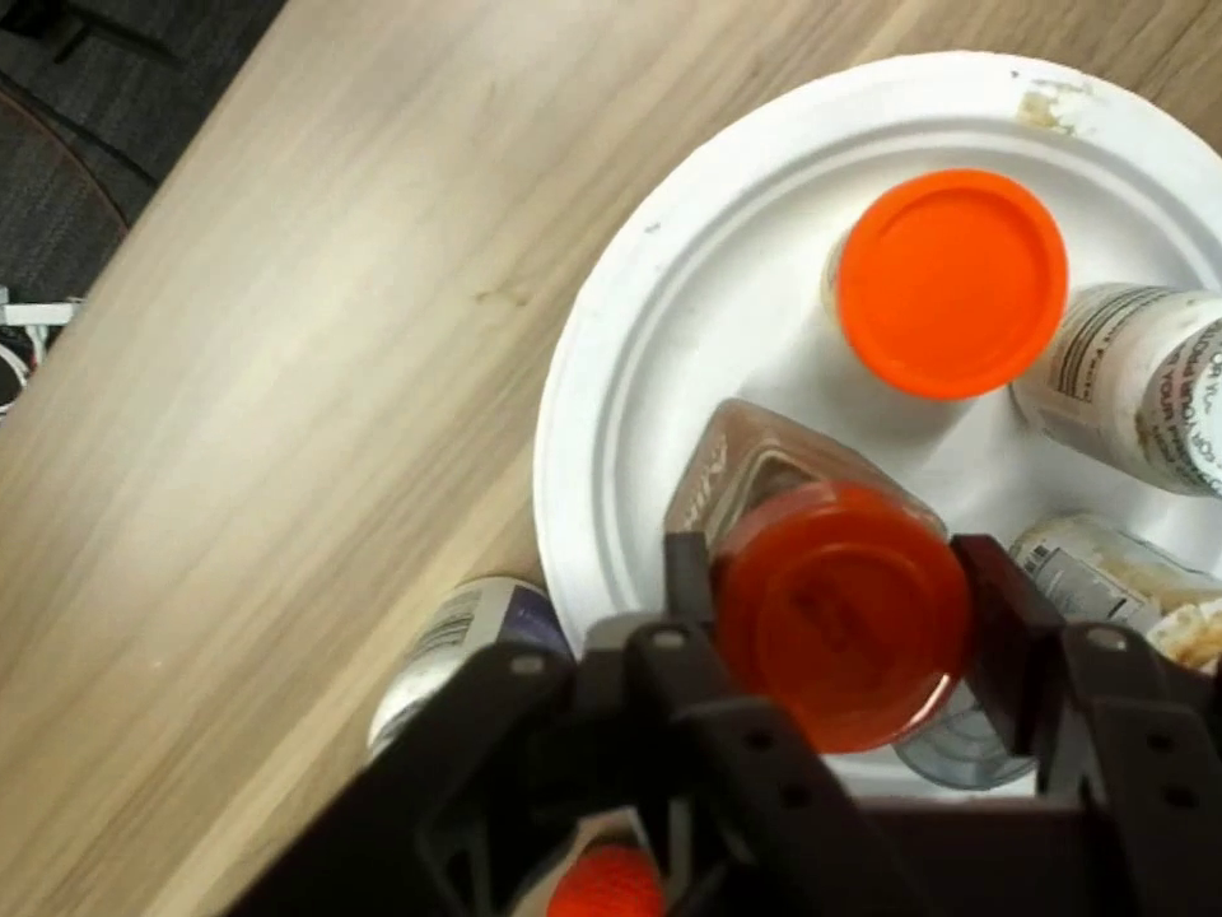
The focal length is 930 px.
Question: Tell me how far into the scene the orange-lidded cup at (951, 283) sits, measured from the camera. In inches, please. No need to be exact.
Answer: 8 in

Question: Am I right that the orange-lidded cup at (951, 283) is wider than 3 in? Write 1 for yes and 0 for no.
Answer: 0

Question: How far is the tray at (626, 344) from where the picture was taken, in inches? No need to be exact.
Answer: 10 in

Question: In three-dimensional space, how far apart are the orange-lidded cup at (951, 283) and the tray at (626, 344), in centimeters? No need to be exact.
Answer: 8 cm

